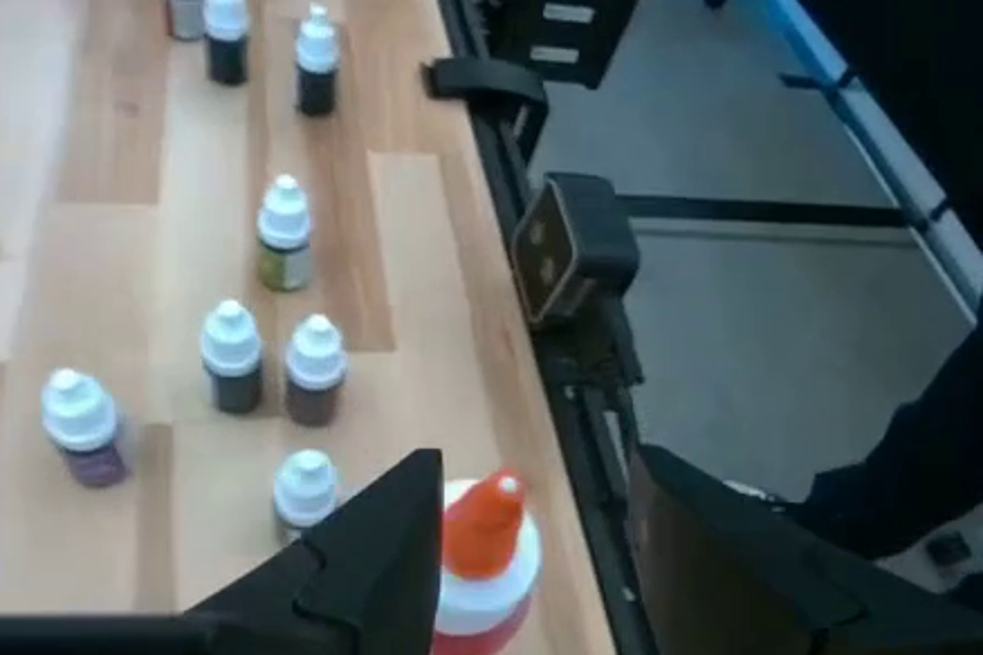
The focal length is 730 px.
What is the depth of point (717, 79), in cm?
209.7
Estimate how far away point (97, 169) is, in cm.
29.4
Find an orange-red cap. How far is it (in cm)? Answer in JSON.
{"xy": [479, 519], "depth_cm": 12.4}
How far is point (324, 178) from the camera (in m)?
0.32
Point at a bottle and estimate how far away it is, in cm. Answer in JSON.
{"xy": [79, 418], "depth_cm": 19.5}
